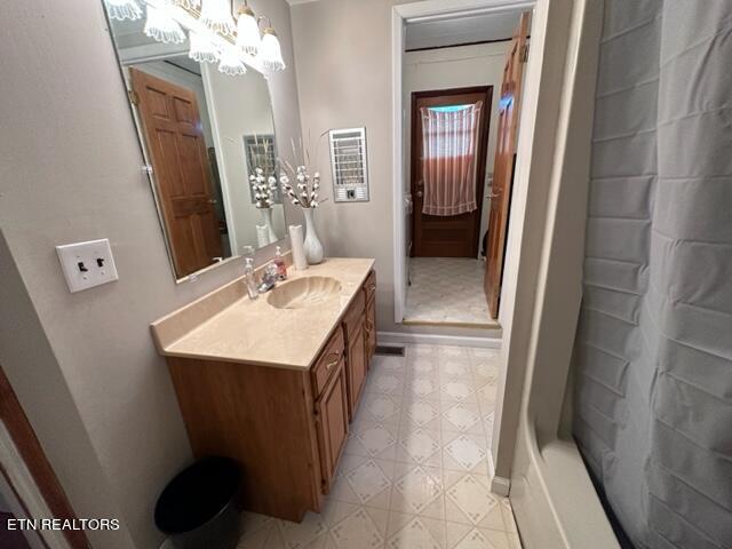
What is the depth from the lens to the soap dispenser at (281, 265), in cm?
183.5
